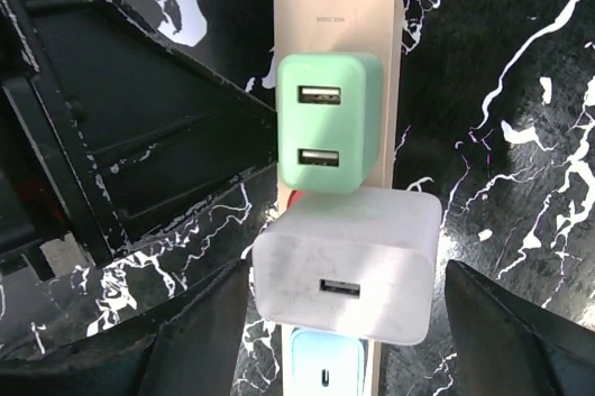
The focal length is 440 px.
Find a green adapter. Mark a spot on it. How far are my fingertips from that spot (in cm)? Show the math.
Where the fingertips would meet: pixel (344, 270), depth ≈ 14.9 cm
Green adapter: pixel (329, 93), depth ≈ 12.2 cm
Forward = object depth - fingertip depth = 12.2 - 14.9 = -2.7 cm
Right of the fingertips ≈ -0.4 cm
Down from the fingertips ≈ -5.3 cm
Distance = √(forward² + right² + down²) = √((-2.7)² + (-0.4)² + (-5.3)²) = 6.0 cm
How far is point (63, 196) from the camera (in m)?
0.102
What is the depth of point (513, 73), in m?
0.180
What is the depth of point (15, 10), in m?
0.089
